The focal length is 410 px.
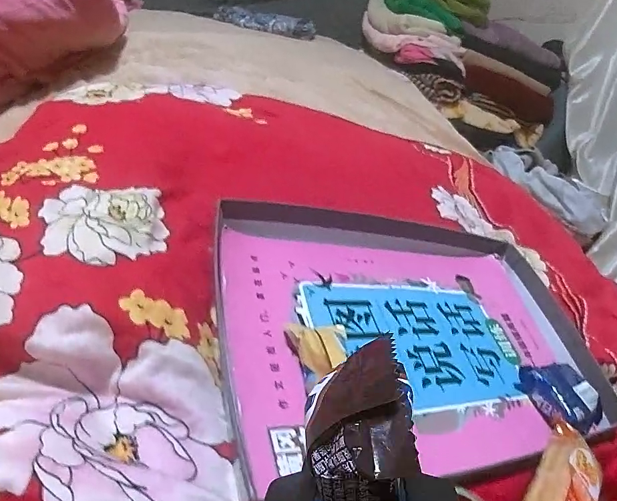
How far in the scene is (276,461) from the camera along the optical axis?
0.608 feet

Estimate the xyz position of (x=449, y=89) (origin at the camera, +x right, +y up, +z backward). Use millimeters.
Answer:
(541, 684, -1539)

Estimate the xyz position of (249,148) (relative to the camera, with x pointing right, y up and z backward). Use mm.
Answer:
(-69, 119, -464)

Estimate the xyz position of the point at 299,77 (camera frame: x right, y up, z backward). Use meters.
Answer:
(-0.031, 0.399, -0.886)

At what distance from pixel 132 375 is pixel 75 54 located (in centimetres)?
67.9

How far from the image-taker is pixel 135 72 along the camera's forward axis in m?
0.67

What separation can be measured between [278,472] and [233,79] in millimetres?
714

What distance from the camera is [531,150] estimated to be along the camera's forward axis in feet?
5.08

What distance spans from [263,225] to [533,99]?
181.6 centimetres

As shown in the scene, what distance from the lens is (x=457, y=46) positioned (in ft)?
5.12

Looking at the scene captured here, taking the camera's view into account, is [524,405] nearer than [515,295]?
Yes

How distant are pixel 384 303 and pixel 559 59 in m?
1.99

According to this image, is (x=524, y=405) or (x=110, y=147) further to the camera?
(x=110, y=147)

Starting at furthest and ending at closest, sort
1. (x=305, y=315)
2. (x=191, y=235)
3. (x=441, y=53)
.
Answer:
(x=441, y=53), (x=191, y=235), (x=305, y=315)

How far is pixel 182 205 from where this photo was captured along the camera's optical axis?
0.34 m

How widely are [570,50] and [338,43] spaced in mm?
1099

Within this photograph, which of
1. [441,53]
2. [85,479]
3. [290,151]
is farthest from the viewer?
[441,53]

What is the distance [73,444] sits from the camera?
0.16m

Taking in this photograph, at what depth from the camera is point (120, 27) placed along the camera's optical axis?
75.4cm

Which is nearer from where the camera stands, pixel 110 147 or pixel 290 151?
pixel 110 147

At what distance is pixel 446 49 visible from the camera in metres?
1.54

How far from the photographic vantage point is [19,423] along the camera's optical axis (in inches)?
6.36

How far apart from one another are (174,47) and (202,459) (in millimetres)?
975
